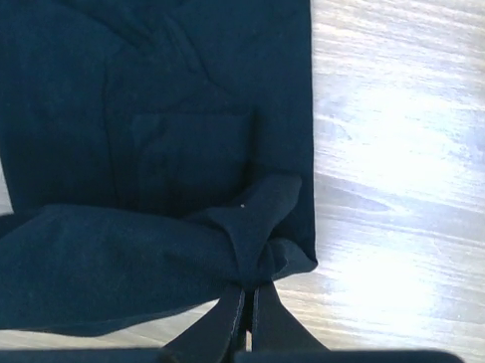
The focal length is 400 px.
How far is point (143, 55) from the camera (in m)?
0.28
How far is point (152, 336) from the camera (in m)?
0.36
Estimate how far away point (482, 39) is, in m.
0.28
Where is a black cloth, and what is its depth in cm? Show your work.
Pixel: (151, 107)
Edge pixels: (2, 161), (312, 161)
Apparent size = 312 − 2 = 310 px
Actual size ≈ 24.0 cm
Depth = focal length × actual size / apparent size = 400 × 24.0 / 310 = 31.0 cm
